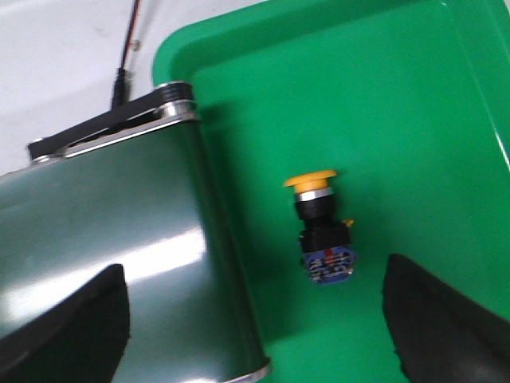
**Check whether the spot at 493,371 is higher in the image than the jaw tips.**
No.

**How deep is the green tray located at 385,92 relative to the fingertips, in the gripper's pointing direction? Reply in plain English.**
Still 8.5 inches.

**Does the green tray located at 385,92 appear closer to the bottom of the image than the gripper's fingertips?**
No.

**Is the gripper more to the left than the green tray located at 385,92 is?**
Yes

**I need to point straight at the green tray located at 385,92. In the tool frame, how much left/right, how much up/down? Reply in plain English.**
Shift 3.9 inches right and 1.1 inches up.

